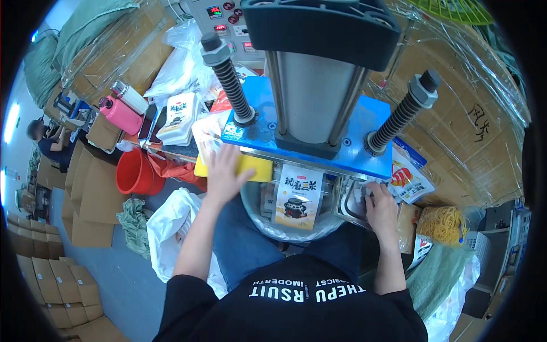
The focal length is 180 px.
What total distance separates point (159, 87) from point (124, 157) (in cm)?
82.7

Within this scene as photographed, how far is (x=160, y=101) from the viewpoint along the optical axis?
1.875 feet

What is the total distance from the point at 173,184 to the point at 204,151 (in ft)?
3.59

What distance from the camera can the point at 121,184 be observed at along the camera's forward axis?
933 mm

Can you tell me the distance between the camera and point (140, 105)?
0.55 m

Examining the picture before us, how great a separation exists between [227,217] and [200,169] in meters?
0.15

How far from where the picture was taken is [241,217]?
49.4cm

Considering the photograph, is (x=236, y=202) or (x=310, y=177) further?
(x=236, y=202)

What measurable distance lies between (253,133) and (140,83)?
743 millimetres

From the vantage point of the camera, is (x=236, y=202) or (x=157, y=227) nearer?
(x=236, y=202)

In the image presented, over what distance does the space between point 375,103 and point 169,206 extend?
2.708 ft

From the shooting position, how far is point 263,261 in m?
0.44

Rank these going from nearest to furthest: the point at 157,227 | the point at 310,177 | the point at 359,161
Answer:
the point at 359,161 < the point at 310,177 < the point at 157,227

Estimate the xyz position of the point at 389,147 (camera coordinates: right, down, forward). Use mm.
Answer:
(161, -27, 193)

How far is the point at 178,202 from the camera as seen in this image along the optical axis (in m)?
0.70

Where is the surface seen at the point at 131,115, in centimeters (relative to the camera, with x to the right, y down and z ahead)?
(-55.0, -20.9, 51.7)

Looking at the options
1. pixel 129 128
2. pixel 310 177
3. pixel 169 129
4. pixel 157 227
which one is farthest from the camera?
pixel 157 227

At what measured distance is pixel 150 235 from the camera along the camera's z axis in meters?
0.61

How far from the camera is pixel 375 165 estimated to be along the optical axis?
19.3 centimetres

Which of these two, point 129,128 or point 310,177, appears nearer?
point 310,177

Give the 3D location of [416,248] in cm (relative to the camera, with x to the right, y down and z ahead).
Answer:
(37.6, 20.5, 29.0)

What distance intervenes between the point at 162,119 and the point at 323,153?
664 millimetres

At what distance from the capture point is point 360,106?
214 millimetres
